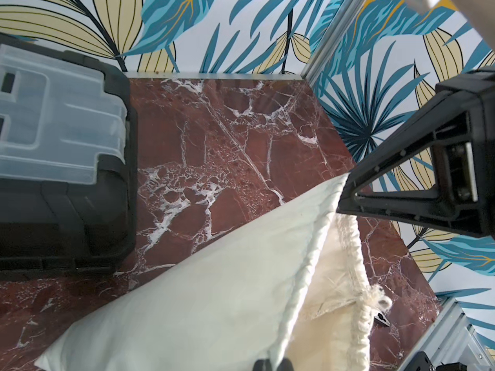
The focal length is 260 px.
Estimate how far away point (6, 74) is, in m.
0.23
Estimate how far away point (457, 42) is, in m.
0.55
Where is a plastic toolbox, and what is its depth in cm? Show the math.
Location: (17, 133)
Edges: (16, 38), (16, 278)
Size in pixels = 278 - 38 = 240 px
Physical size ≈ 21.2 cm
Depth = focal length * physical size / size in pixels = 260 * 21.2 / 240 = 23.0 cm
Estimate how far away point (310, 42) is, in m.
0.75
